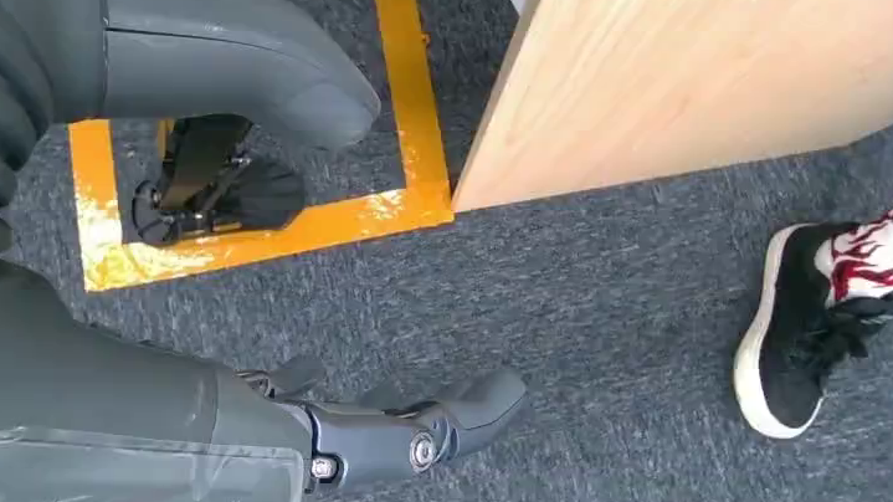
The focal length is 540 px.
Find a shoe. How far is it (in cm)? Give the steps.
Pixel: (810, 329)
Edges: (785, 437), (849, 224)
Apparent size = √((849 − 785)² + (437 − 224)²) = 222 px
True size ≈ 27.4 cm
Distance = focal length × true size / apparent size = 540 × 27.4 / 222 = 66.6 cm
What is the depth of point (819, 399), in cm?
66.5
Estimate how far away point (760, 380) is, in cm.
66.0
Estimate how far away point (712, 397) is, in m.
0.720
